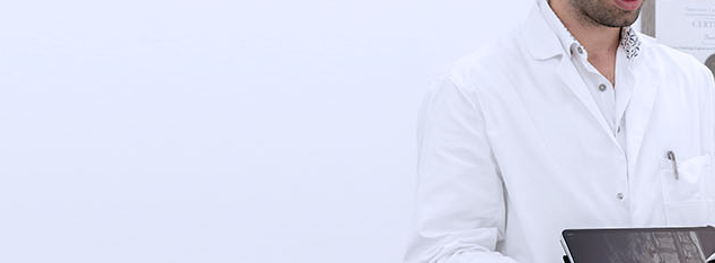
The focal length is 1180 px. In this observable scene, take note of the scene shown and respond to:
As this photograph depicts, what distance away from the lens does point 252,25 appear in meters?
2.81

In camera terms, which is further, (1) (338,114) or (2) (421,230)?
(1) (338,114)

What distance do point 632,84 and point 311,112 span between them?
105 cm

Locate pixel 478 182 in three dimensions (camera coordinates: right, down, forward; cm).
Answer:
(19, 8, 186)

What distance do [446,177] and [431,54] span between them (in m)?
1.00

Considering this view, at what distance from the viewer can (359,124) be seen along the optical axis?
282 centimetres

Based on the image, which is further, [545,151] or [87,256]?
[87,256]

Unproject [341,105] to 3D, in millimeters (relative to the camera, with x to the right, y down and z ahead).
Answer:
(-36, -61, 2816)

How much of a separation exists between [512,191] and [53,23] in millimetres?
1337

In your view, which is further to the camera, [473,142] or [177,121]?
[177,121]

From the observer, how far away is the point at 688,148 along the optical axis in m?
1.95

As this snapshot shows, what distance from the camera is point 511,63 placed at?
76.7 inches

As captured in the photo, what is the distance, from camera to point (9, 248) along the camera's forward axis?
2764 millimetres

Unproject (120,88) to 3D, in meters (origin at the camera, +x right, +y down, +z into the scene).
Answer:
(-0.53, -0.10, 2.78)

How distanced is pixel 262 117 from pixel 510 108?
1023 millimetres

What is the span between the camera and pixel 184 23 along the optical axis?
280 cm

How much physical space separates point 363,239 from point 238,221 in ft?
0.96

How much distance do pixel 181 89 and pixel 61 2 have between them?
1.06 feet

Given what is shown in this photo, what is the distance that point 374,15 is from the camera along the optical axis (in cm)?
282

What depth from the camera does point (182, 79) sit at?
279 cm

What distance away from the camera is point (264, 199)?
2807mm
